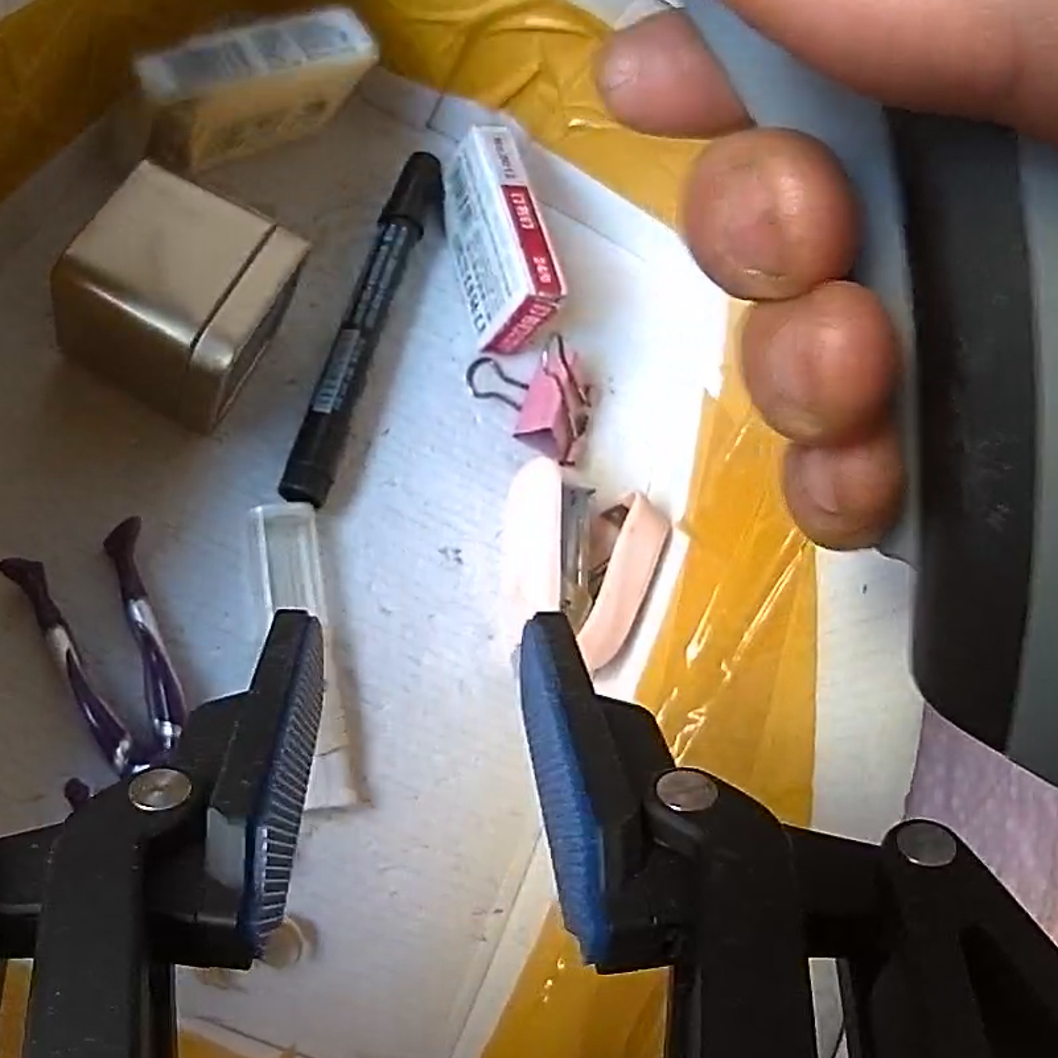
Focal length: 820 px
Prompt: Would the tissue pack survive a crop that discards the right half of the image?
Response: Yes

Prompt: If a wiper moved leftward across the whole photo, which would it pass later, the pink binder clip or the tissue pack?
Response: The tissue pack

